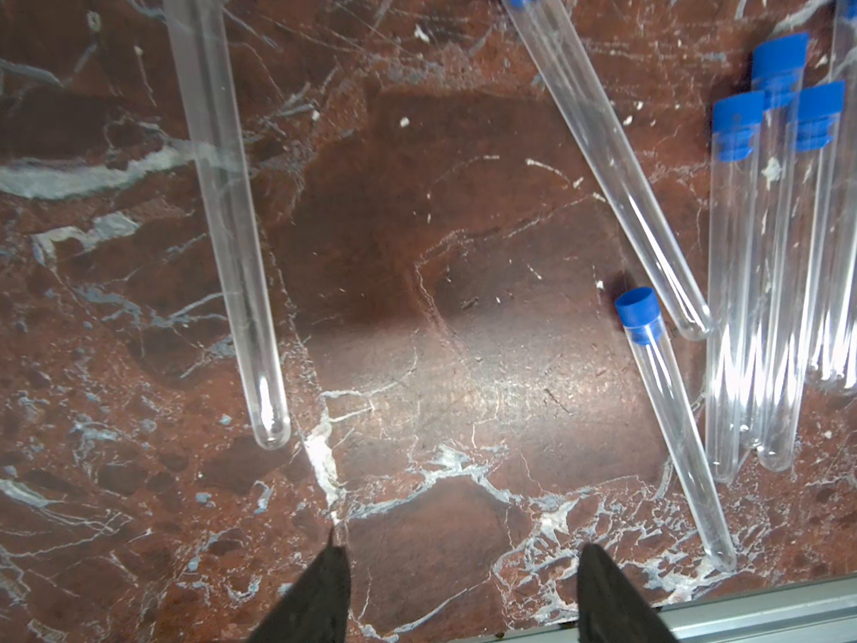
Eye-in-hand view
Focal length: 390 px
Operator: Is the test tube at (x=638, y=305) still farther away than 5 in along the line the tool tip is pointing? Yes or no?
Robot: no
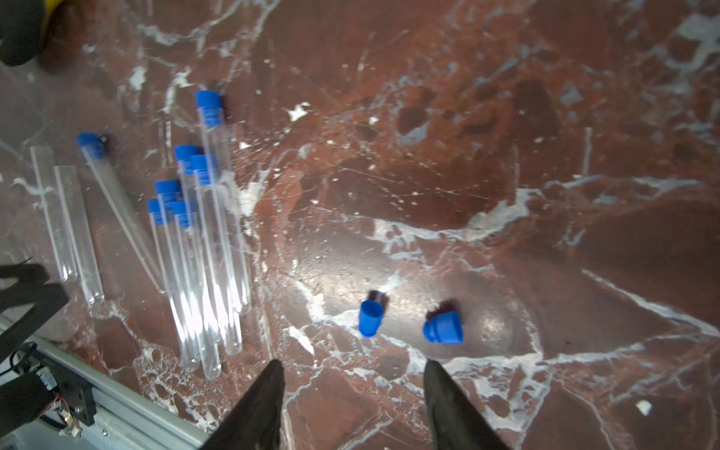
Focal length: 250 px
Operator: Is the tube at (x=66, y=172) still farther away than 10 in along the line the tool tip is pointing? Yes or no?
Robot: no
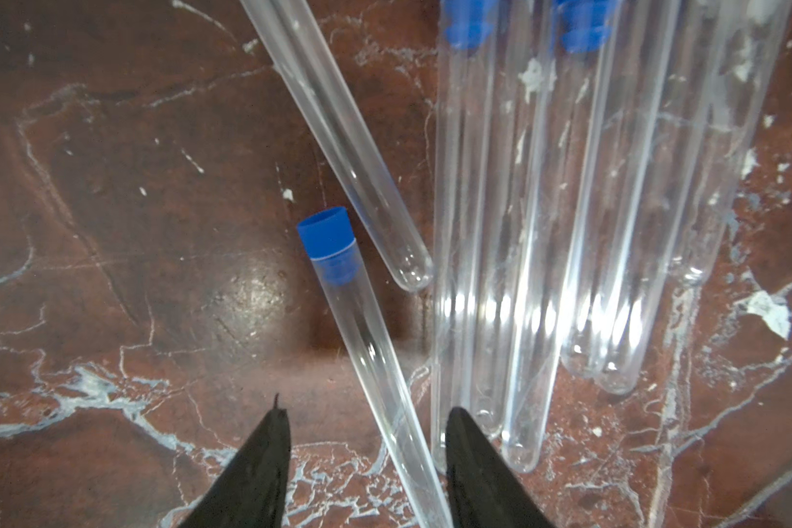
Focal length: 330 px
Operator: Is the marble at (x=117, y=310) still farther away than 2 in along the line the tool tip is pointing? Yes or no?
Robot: no
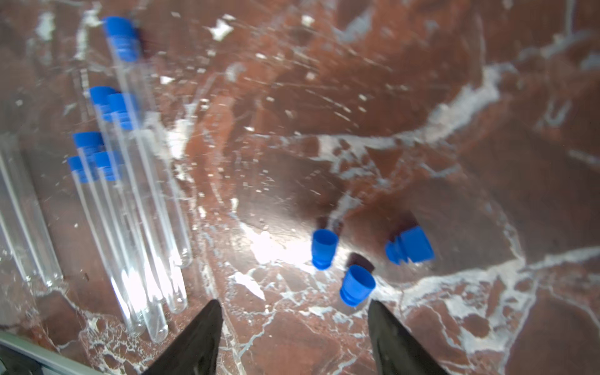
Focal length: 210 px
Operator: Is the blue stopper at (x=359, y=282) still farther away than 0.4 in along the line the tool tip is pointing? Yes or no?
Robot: yes
